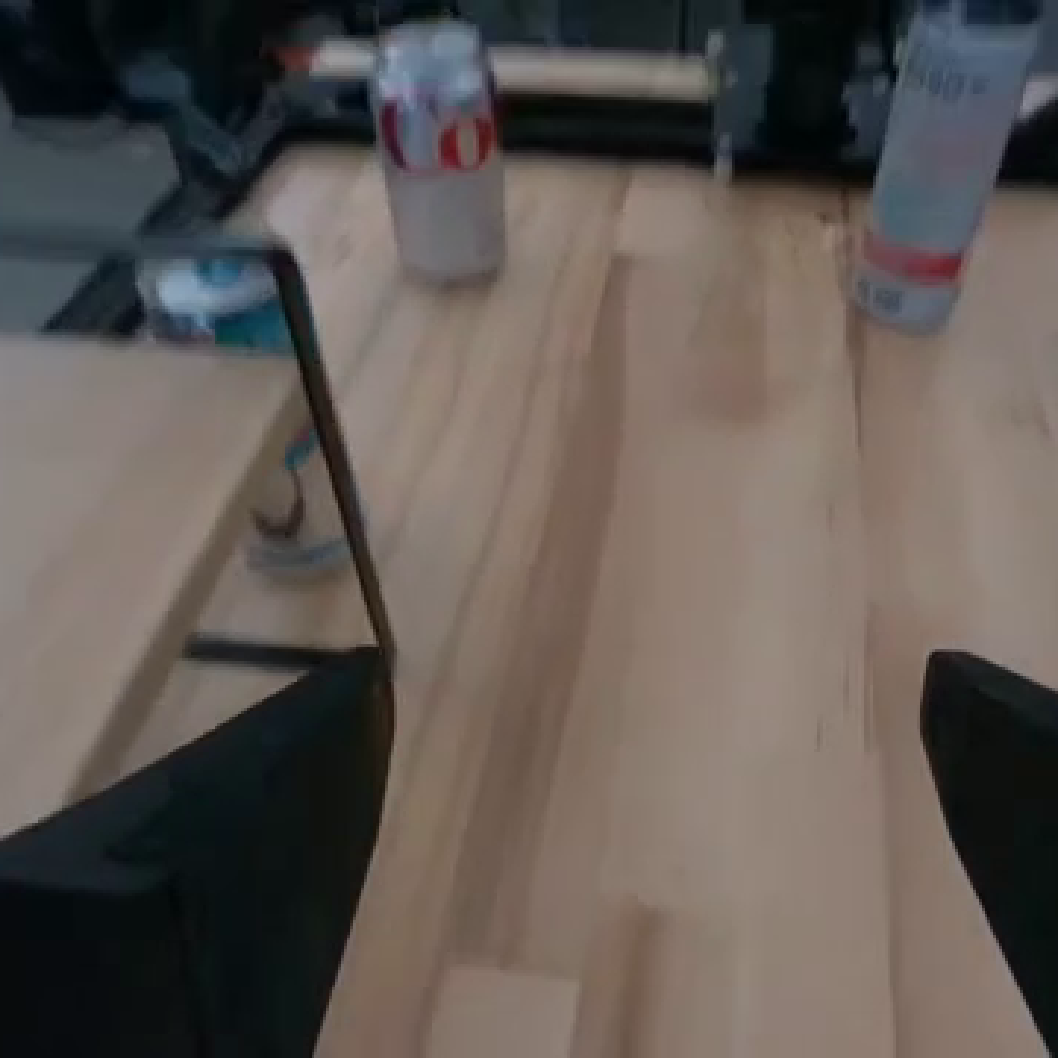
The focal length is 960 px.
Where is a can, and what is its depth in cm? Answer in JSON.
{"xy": [430, 86], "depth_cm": 47.0}
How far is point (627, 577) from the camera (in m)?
0.398
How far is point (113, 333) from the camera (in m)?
0.510
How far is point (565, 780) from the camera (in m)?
0.335
